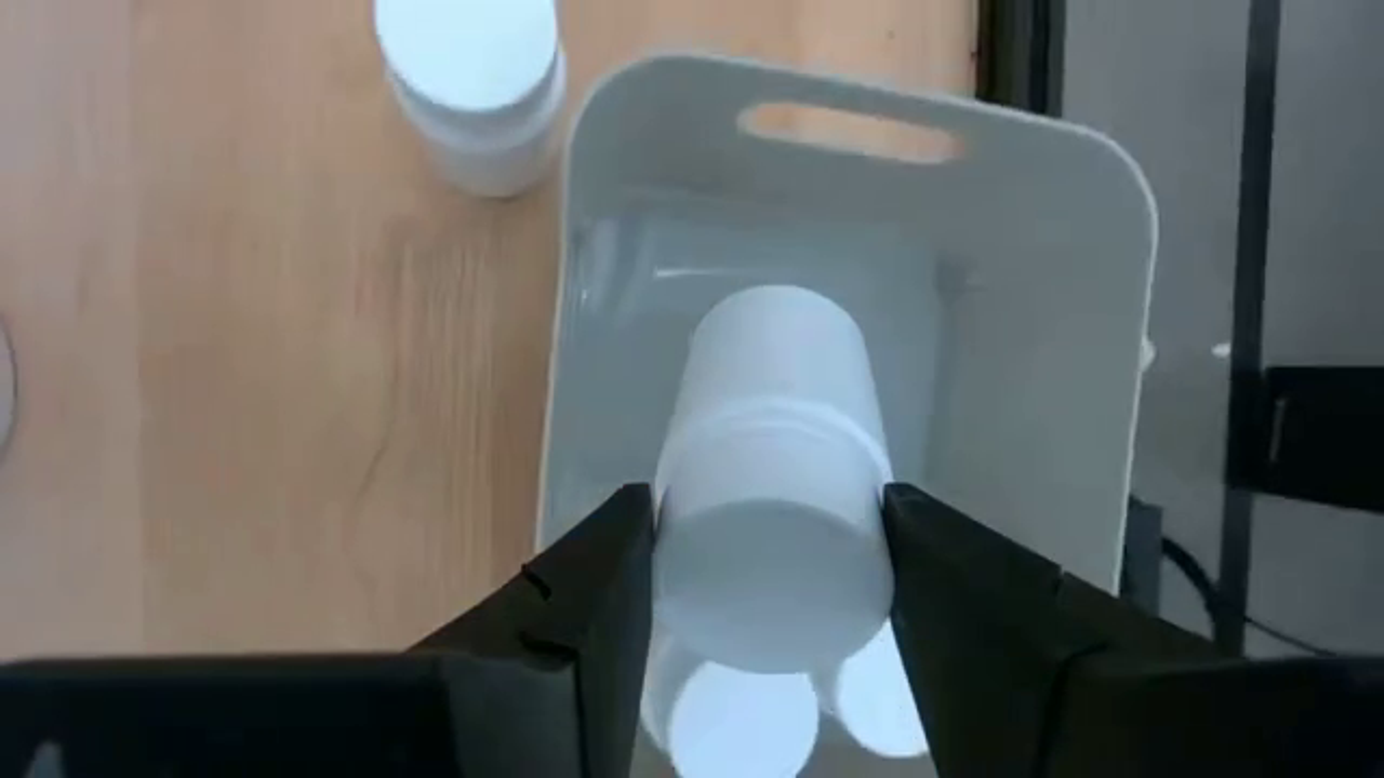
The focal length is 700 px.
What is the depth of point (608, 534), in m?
0.084
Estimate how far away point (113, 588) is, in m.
0.193
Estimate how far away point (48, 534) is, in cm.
18.9
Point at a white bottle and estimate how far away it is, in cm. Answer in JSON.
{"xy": [472, 50], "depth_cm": 14.1}
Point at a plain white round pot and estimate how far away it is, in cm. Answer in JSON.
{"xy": [770, 552], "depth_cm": 9.5}
